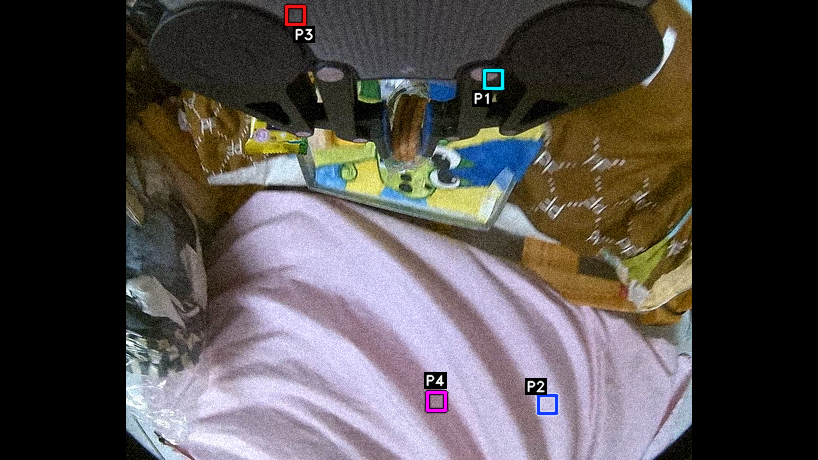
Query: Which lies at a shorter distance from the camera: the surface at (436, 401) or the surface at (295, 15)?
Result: the surface at (295, 15)
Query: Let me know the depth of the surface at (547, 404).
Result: about 306 mm
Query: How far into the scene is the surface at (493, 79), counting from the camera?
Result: about 60 mm
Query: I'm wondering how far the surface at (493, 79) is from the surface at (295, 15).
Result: about 51 mm
